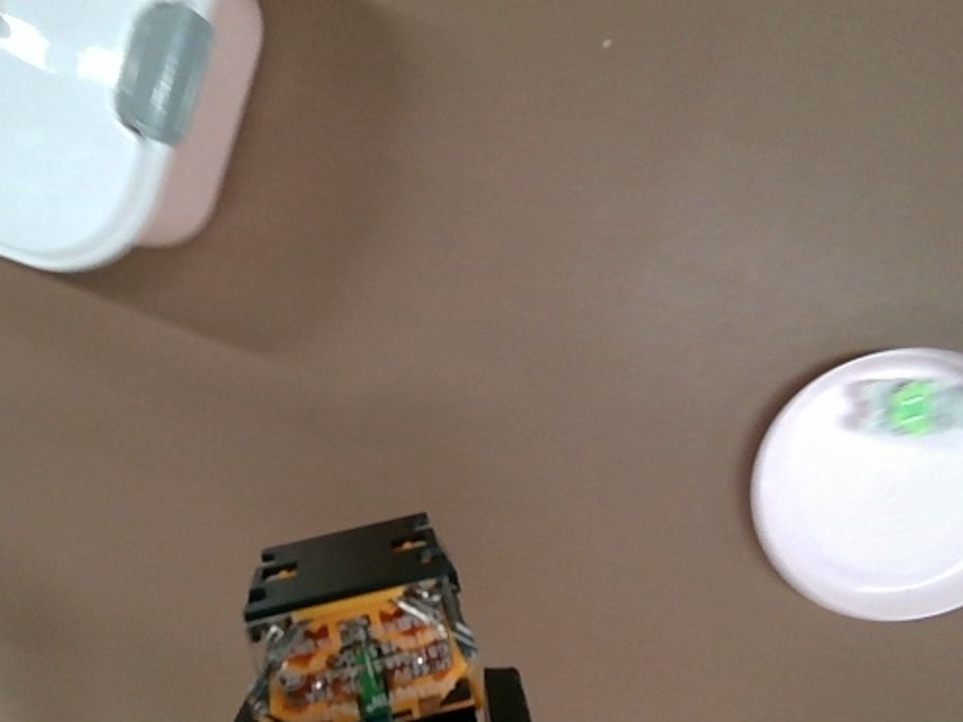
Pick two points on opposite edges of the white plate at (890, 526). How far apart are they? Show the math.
True size ≈ 18.3 cm
Edges: (904, 349), (904, 617)
Size in the image = 617 − 349 = 268 px
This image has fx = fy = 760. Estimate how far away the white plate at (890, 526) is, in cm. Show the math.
Depth = focal length × true size ÷ size in the image = 760 × 18.3 ÷ 268 = 51.9 cm
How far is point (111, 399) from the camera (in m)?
0.57
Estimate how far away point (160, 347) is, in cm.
56.5
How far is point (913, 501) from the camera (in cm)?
51.2
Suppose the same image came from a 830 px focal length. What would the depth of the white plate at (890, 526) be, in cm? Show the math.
Depth = focal length × true size ÷ size in the image = 830 × 18.3 ÷ 268 = 56.7 cm
